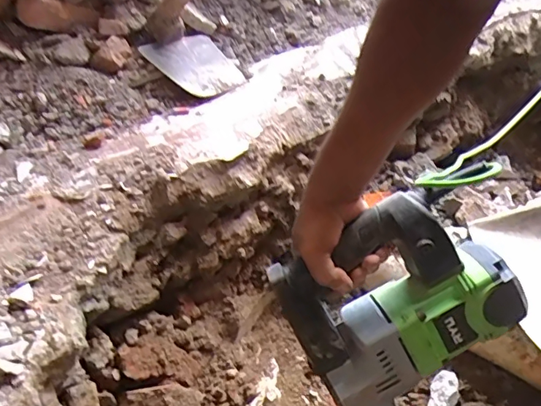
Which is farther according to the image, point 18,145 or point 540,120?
point 540,120

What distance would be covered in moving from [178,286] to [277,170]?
0.227 m

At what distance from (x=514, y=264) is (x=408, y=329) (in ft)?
1.395

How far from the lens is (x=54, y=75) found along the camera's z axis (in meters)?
0.733

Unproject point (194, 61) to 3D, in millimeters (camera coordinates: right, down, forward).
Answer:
(-134, -249, 835)

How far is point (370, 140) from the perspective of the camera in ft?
1.486

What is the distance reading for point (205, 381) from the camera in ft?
2.128

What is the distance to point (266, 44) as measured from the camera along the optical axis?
0.975 metres

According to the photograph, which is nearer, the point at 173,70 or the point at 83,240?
the point at 83,240

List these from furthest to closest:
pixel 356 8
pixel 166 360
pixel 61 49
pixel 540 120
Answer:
pixel 540 120
pixel 356 8
pixel 61 49
pixel 166 360

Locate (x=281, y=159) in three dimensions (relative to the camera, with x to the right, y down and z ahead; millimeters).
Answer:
(17, -68, 729)

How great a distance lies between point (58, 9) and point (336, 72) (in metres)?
0.482

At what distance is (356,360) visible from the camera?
505 mm

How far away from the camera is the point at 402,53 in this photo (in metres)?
0.396

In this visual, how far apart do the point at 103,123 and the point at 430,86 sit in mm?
506

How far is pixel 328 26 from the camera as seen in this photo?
106.3cm

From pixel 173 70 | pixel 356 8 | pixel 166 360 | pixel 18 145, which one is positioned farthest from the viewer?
pixel 356 8

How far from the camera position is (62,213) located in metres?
0.574

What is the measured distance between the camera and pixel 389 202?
494 mm

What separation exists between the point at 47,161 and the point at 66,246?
17.2cm

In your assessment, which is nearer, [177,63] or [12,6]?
[12,6]

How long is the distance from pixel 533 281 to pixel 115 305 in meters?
0.666

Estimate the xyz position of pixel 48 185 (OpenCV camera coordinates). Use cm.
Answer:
(-28.4, -2.2, 60.6)
